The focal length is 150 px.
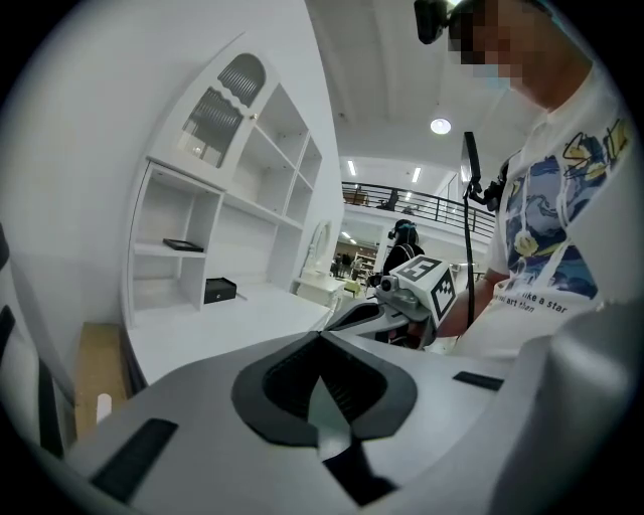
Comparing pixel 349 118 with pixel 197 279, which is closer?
pixel 197 279

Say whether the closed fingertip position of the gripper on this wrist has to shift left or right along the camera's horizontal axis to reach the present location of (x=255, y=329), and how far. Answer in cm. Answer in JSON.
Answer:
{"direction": "left", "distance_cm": 28.1}

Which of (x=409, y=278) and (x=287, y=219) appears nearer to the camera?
(x=409, y=278)

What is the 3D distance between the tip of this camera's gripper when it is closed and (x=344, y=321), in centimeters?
9.8

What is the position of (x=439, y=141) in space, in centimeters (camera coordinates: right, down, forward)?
(348.3, -340.2, 313.3)

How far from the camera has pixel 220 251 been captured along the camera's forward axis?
0.777 meters

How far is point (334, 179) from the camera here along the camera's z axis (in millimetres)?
2081

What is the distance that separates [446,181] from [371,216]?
10.242 feet

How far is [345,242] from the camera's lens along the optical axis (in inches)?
210.28

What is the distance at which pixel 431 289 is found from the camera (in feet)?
0.527

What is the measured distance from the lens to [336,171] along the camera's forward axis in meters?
2.091

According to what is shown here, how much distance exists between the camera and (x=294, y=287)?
5.335ft

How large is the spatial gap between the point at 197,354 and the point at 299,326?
467 millimetres

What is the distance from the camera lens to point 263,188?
0.893 metres

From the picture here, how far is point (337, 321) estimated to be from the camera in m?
0.191

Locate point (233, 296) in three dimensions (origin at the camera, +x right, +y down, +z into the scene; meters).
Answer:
(-0.470, 0.215, 0.743)

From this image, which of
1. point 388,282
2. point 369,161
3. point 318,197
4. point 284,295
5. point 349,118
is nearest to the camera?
point 388,282

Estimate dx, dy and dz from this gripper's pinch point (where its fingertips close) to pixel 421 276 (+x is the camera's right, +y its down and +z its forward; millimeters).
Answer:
(128, -27, 73)

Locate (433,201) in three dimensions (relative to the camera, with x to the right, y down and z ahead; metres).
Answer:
(3.584, -1.757, 4.045)

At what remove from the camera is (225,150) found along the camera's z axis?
1.362 feet

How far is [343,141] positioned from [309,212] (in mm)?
4314

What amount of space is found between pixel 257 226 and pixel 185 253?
0.615 metres

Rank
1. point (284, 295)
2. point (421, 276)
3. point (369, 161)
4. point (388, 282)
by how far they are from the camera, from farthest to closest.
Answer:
point (369, 161) → point (284, 295) → point (388, 282) → point (421, 276)

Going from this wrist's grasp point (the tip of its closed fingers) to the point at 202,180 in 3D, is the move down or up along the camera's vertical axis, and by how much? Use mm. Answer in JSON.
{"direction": "up", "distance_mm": 297}

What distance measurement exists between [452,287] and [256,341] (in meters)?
0.603

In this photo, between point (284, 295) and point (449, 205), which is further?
point (449, 205)

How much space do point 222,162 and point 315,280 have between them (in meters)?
1.540
